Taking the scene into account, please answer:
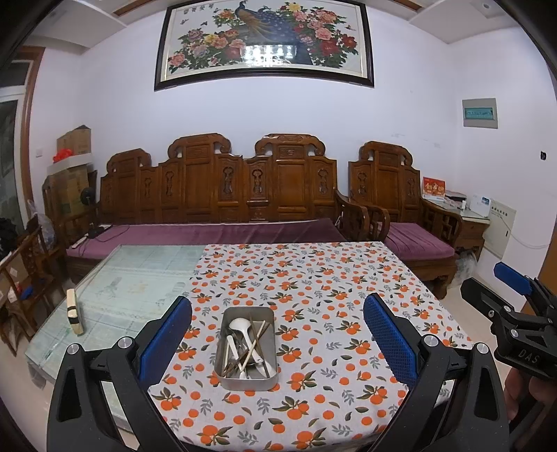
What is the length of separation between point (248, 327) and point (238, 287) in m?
0.208

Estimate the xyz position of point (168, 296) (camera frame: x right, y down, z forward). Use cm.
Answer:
(-35.4, 19.4, 61.1)

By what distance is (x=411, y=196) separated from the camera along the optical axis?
61.70 inches

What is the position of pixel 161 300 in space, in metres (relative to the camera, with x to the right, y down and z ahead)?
(-0.370, 0.205, 0.588)

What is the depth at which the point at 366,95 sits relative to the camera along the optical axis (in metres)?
1.358

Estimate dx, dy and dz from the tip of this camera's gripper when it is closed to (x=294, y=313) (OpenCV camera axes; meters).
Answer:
(0.046, 0.178, 0.437)

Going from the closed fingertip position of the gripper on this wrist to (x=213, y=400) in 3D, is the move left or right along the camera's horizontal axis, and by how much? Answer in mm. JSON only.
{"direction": "left", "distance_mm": 126}

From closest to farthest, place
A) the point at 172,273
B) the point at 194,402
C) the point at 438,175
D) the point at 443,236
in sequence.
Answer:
the point at 194,402, the point at 172,273, the point at 443,236, the point at 438,175

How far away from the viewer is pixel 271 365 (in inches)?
15.89

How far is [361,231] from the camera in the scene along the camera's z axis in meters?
1.053

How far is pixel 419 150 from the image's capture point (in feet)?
4.917

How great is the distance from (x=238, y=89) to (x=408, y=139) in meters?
1.471

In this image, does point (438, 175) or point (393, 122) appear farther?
point (438, 175)

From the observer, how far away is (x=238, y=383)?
32.8 cm

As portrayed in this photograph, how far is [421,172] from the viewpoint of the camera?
1548 mm

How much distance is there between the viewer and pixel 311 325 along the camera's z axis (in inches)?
20.53

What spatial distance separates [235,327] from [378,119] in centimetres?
178.5

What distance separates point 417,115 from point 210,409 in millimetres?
2263

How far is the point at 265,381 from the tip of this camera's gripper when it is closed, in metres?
0.306

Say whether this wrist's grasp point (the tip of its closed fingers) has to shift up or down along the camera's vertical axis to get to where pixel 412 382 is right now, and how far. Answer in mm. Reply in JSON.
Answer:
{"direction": "down", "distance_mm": 20}

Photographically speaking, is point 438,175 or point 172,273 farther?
point 438,175

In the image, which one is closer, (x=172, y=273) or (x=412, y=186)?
(x=172, y=273)

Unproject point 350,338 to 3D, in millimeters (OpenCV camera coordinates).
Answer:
(182, 255, 470)

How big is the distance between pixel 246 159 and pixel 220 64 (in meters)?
0.858

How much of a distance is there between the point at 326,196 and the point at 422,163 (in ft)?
3.303

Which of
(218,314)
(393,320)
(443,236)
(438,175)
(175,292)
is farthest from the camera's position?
(438,175)

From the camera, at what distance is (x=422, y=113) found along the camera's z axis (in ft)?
4.527
